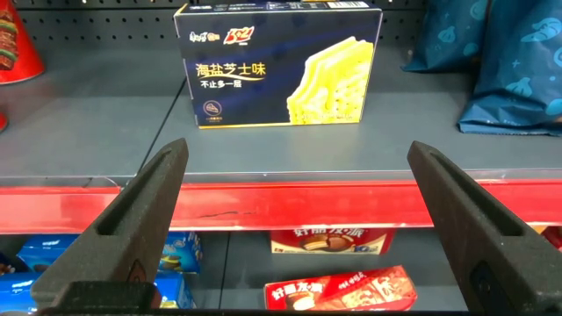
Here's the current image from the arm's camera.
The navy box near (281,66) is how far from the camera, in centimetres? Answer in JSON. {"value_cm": 28.4}
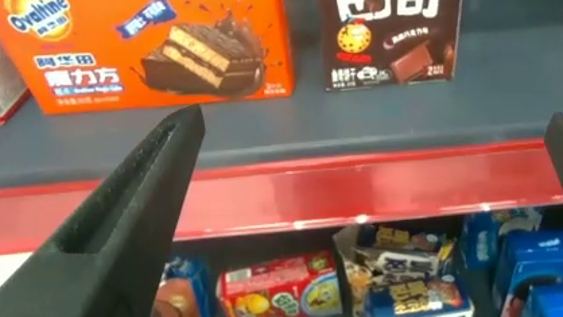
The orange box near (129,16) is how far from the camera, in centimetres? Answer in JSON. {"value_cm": 28.1}
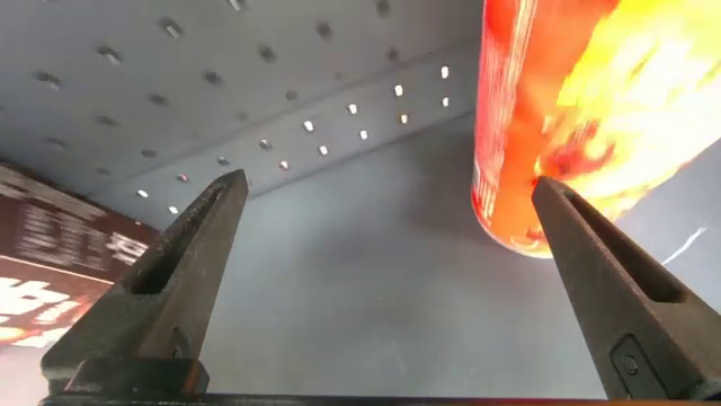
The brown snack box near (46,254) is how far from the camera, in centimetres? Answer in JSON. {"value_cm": 16.1}
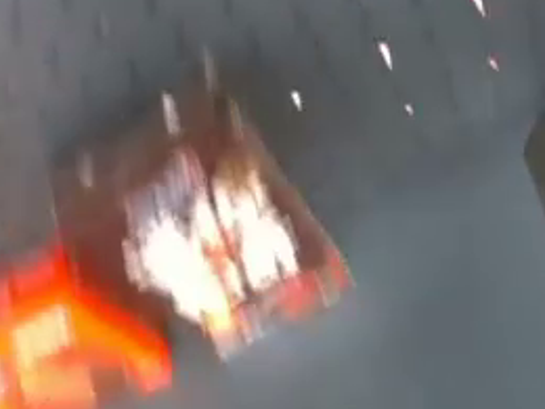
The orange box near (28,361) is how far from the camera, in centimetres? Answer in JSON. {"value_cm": 34.7}
